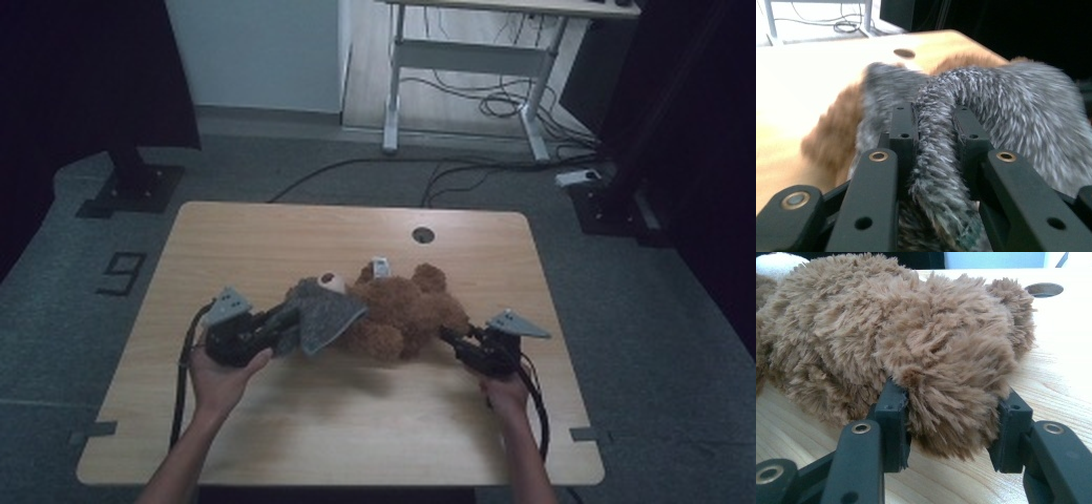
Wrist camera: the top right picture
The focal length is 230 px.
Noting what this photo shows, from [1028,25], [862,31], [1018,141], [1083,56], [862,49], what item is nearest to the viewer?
[1018,141]

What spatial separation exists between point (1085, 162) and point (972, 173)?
2.47 inches

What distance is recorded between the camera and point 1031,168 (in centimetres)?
7.1

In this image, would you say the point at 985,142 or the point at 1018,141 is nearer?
the point at 985,142

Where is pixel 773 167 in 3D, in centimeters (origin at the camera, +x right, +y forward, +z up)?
(-15.6, 22.9, -4.3)

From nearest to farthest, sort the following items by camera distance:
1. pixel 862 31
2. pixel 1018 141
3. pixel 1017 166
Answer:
pixel 1017 166 → pixel 1018 141 → pixel 862 31

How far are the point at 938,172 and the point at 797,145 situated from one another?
0.748ft

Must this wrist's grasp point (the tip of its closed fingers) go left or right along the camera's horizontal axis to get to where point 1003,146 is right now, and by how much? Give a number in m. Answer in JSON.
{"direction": "right", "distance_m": 0.038}

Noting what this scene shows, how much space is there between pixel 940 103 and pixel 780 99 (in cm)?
28.4

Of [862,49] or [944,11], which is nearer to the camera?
[862,49]

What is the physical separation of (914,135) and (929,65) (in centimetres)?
40.9

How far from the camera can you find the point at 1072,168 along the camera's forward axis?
10.9 centimetres

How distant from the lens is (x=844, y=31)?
6.401 feet

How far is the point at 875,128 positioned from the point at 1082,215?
93mm

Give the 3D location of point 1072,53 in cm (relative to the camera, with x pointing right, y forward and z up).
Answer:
(71.3, 111.3, 34.6)

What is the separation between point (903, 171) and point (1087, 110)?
1.032 ft

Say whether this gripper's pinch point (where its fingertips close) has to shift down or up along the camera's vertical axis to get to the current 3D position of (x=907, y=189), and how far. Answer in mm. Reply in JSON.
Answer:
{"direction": "down", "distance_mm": 28}

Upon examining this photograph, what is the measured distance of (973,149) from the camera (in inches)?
3.33

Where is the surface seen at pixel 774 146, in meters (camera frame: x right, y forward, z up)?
(-0.168, 0.247, -0.023)

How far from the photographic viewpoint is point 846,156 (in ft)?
0.696

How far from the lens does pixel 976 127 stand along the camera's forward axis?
0.299ft

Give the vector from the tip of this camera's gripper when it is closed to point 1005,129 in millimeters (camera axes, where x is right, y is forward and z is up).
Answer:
(41, 10, -6)

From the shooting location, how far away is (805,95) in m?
0.320

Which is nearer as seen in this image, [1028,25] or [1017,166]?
[1017,166]

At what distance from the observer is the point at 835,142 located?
0.208 meters

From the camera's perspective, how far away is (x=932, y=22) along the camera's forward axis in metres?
1.668

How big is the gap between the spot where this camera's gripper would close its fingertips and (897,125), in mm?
21
